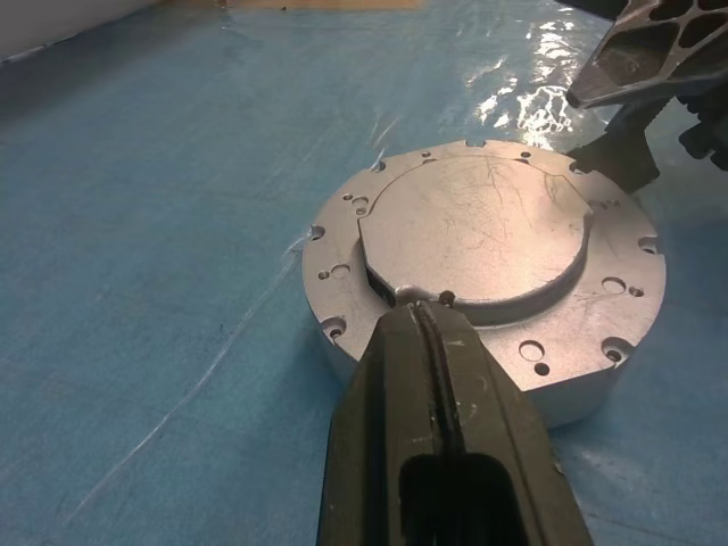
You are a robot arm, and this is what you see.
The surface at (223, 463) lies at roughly 0.127 metres from the camera.
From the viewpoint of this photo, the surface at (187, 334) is 0.164 metres away.
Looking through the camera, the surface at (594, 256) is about 0.120 metres away.
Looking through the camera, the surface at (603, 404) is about 0.126 metres away.
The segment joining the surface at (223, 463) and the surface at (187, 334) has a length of 0.055 metres.
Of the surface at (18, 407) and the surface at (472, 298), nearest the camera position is the surface at (472, 298).
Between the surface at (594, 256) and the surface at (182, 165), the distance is 0.226 metres.
